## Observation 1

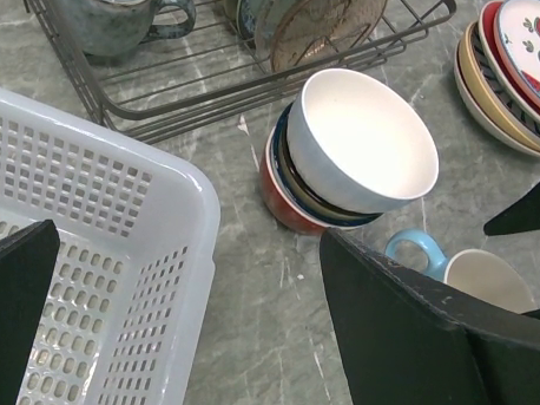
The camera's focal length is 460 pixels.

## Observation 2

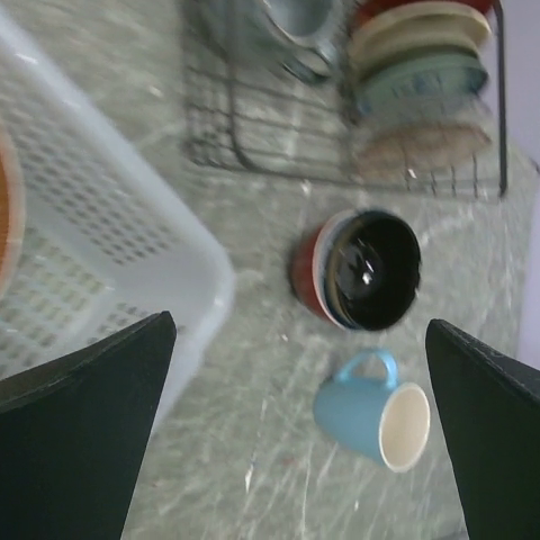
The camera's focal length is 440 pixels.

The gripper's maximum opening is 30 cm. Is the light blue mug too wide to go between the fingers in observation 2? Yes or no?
No
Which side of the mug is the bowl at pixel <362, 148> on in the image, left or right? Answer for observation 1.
left
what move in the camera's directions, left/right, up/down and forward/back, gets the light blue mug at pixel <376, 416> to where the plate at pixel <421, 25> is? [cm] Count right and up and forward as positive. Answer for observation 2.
(4.5, 37.1, 1.0)
